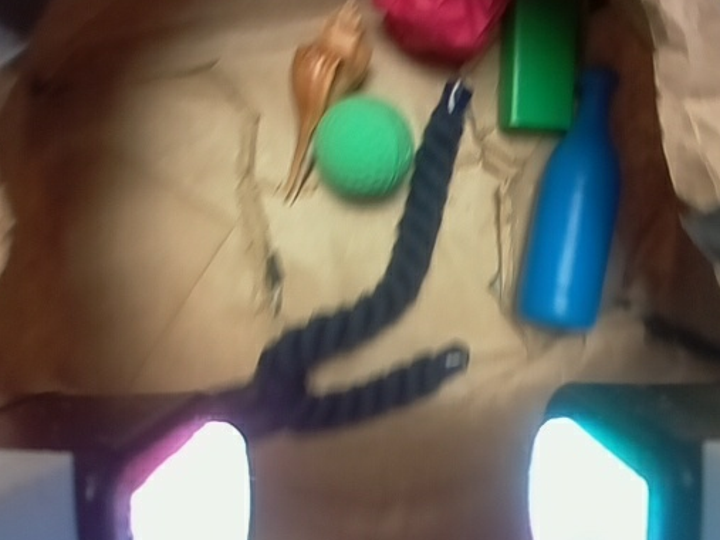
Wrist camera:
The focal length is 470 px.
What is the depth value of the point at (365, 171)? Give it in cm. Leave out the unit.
18.8

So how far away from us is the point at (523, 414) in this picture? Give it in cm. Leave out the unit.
20.2

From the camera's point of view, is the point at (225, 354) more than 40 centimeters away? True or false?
False.

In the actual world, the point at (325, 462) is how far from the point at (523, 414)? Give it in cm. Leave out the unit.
8.9

